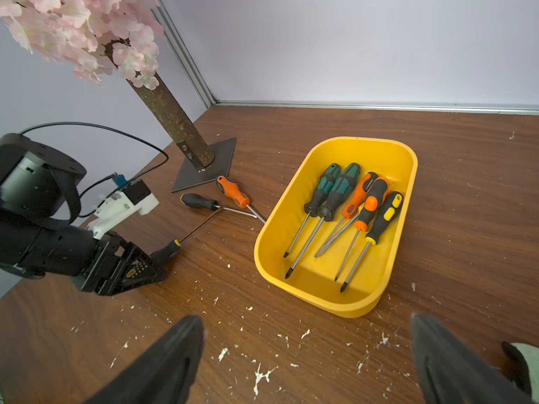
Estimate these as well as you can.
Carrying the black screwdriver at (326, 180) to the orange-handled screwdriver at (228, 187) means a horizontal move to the left in the frame.
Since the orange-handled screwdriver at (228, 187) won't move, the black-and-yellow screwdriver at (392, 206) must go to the left in the image to meet it.
